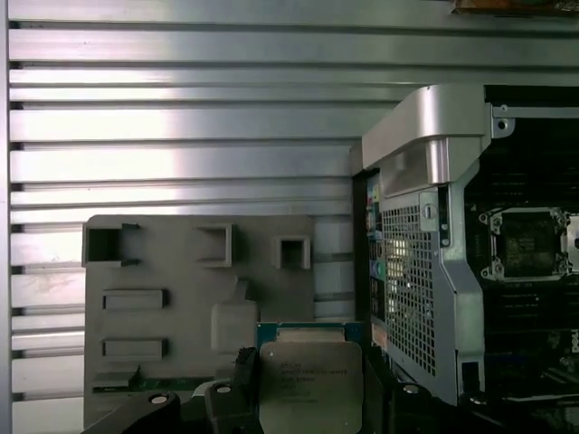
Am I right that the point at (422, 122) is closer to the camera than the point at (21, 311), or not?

Yes.

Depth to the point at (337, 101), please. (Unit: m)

The depth is 0.372 m.

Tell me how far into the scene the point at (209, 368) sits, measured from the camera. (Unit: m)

0.347 m from the camera.

